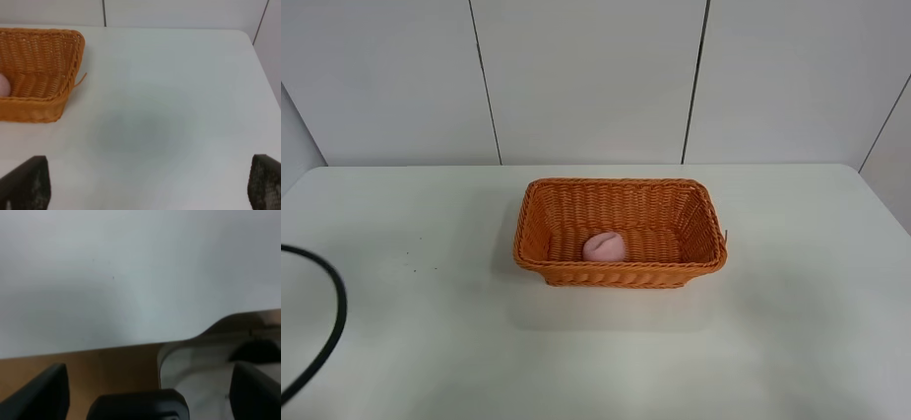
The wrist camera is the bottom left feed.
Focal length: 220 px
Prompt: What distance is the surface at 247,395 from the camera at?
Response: roughly 3.4 inches

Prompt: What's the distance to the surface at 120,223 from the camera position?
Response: roughly 10.3 inches

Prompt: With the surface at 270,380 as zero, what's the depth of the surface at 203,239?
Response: roughly 7.3 inches

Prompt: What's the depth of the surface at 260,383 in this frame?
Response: roughly 3.1 inches

